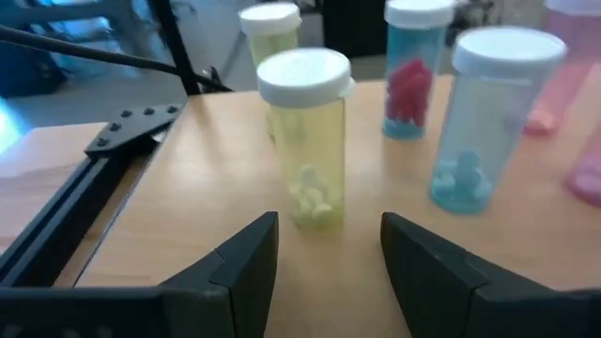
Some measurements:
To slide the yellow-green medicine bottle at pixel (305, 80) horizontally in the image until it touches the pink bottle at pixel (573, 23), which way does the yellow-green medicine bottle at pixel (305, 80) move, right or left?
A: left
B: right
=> B
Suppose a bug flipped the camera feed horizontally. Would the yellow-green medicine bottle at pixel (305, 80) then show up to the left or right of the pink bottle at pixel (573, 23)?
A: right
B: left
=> A
